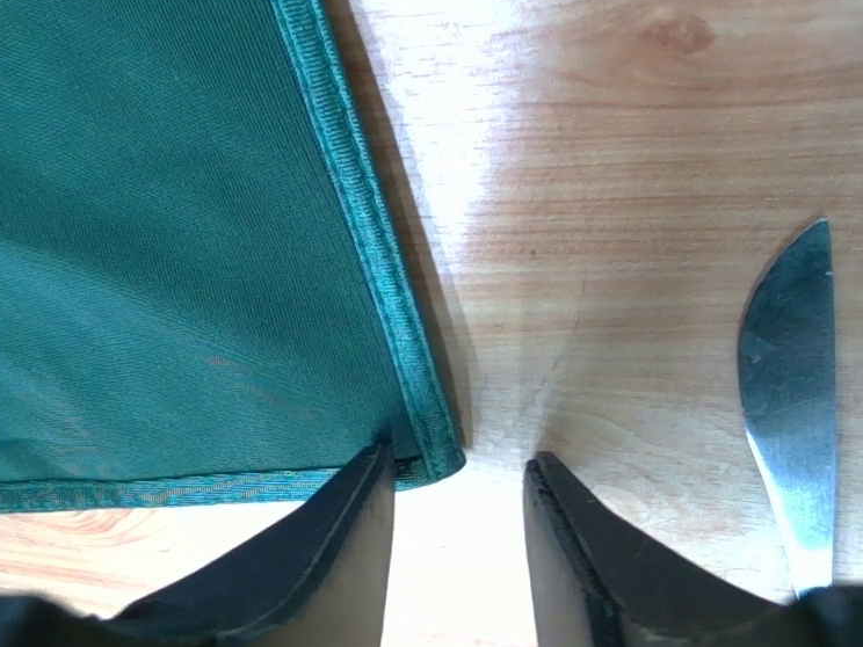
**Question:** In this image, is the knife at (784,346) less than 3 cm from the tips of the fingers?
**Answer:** No

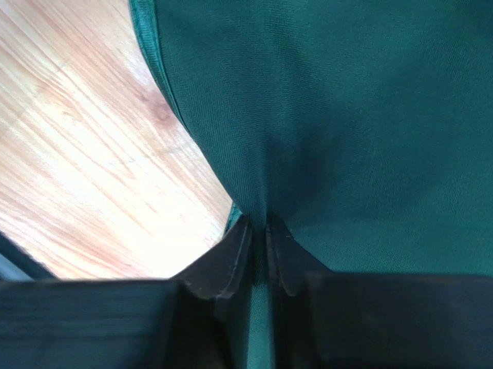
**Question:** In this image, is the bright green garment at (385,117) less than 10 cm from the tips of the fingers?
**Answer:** Yes

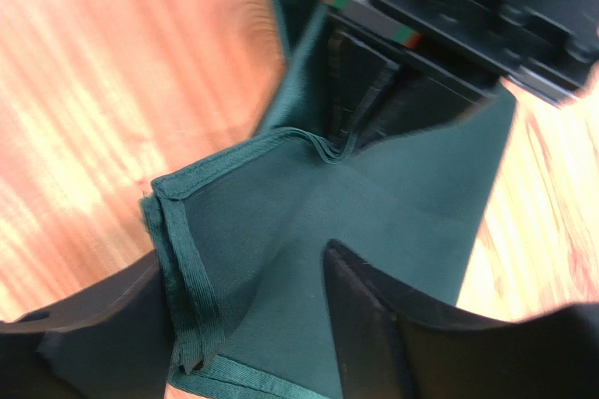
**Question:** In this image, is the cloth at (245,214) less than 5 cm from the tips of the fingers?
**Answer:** Yes

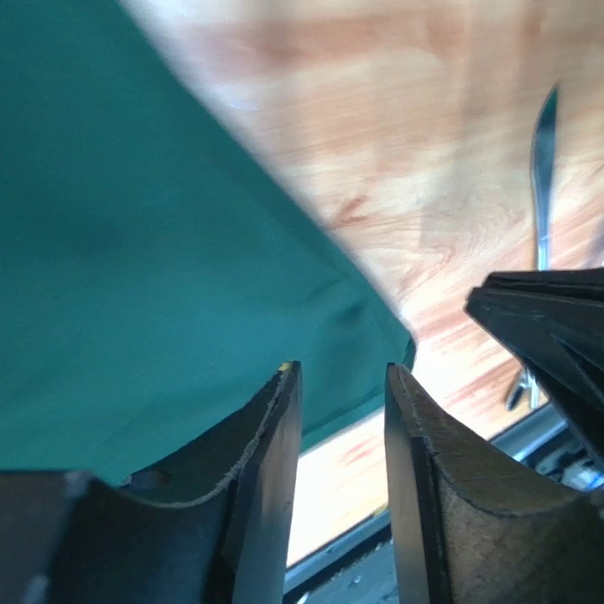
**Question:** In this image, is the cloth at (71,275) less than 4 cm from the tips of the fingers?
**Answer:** No

